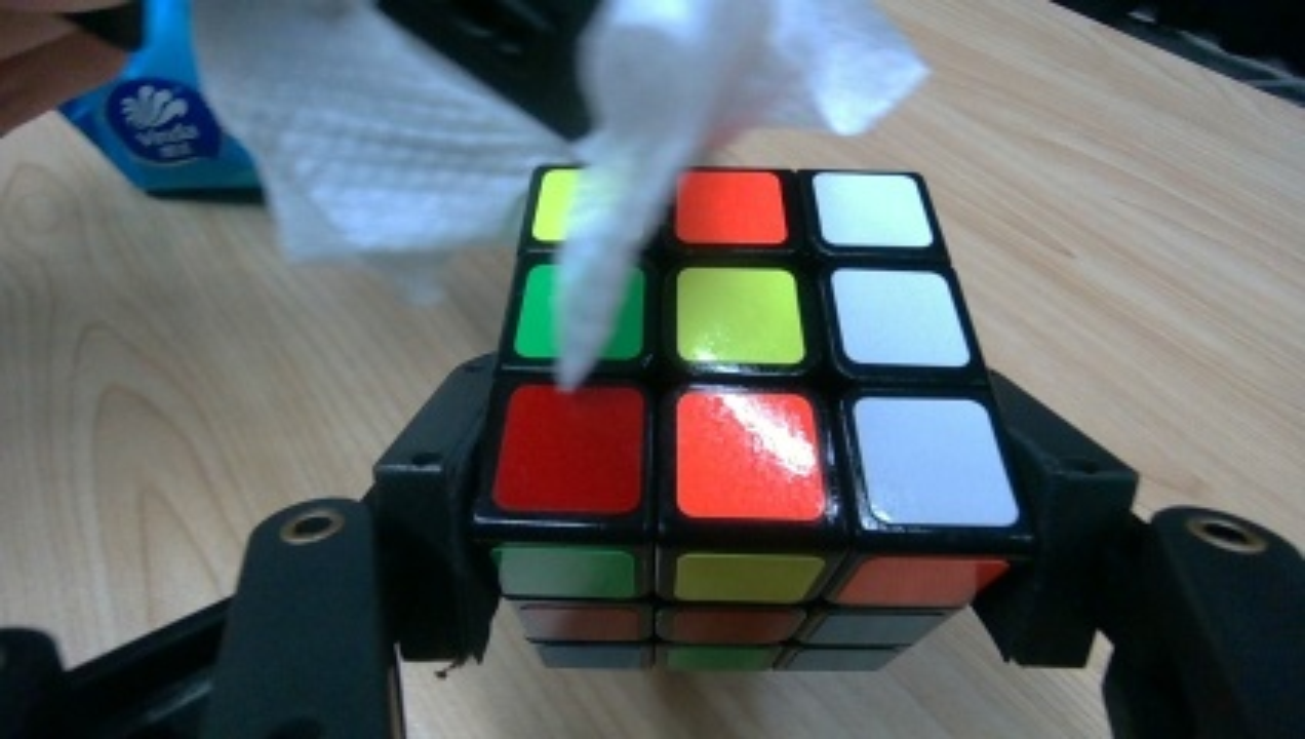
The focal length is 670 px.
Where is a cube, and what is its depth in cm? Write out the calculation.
Position in the image: (740, 395)
Endpoints: (490, 418), (998, 418)
Apparent span = 998 − 490 = 508 px
True span ≈ 5.5 cm
Distance from the camera = focal length × true span / apparent span = 670 × 5.5 / 508 = 7.3 cm
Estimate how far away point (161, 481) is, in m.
0.168
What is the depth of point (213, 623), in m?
0.064
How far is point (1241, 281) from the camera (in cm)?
23.5
